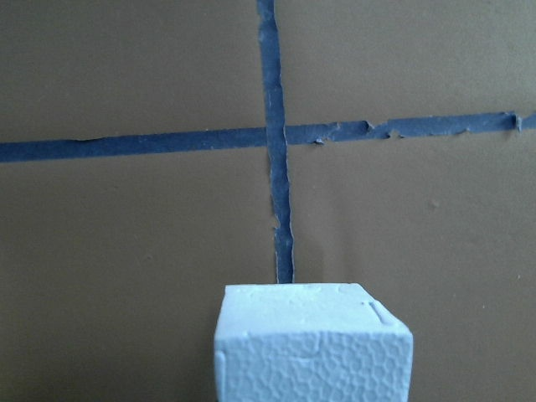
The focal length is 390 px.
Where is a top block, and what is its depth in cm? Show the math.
Pixel: (311, 342)
Edge pixels: (214, 342), (412, 342)
Apparent size = 412 − 214 = 198 px
Real size ≈ 6.4 cm
Depth = focal length × real size ÷ apparent size = 390 × 6.4 ÷ 198 = 12.6 cm
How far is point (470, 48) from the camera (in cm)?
20.0
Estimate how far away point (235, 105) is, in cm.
19.7
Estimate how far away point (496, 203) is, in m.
0.203
